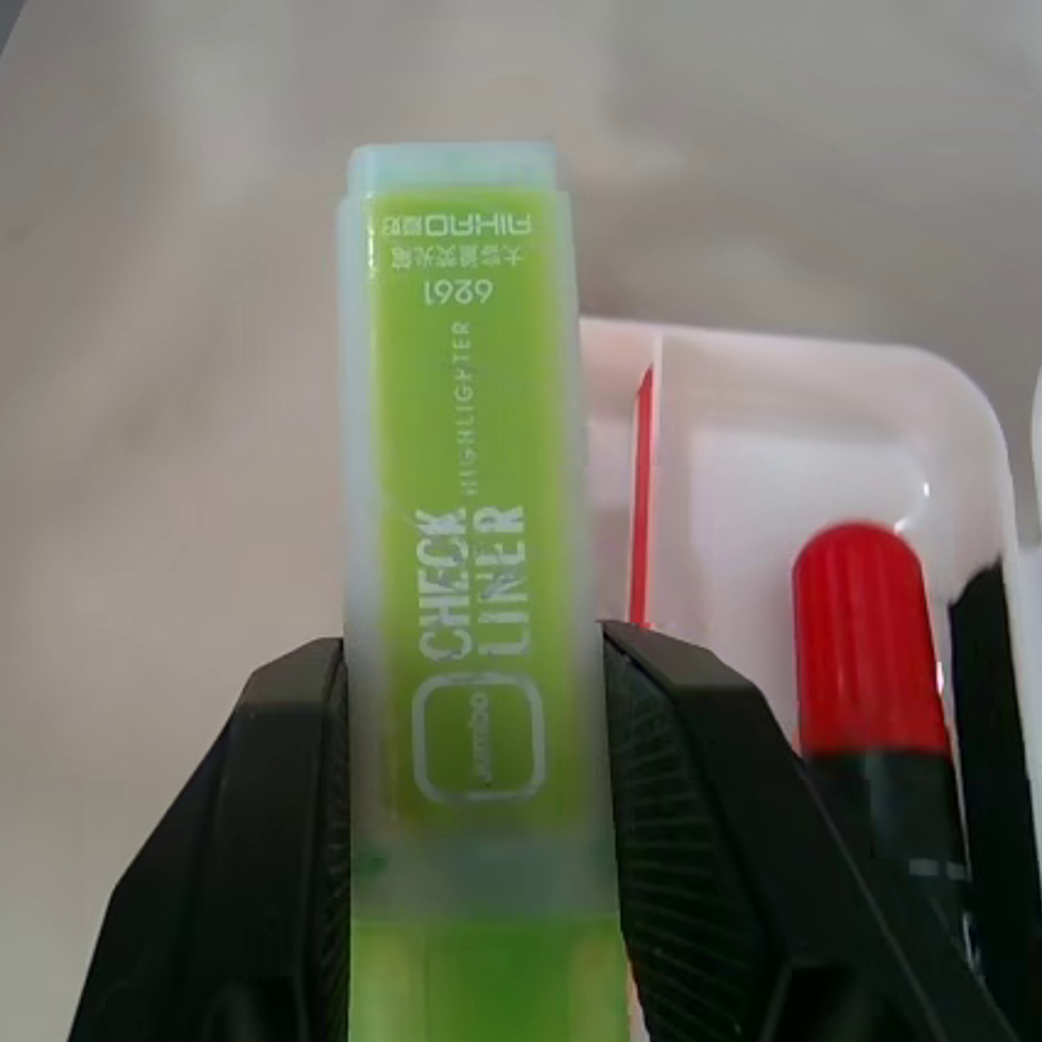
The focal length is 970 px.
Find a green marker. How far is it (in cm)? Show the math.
Pixel: (489, 1011)
Opposite edges: (350, 659), (600, 657)
Size in pixels = √((600 - 350)² + (659 - 657)²) = 250 px
Actual size ≈ 2.3 cm
Distance = focal length · actual size / size in pixels = 970 · 2.3 / 250 = 8.9 cm
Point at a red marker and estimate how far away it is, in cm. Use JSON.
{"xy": [876, 741], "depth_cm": 14.2}
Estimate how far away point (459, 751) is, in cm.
8.7
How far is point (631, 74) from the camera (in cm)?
20.5
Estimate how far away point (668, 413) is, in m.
0.17
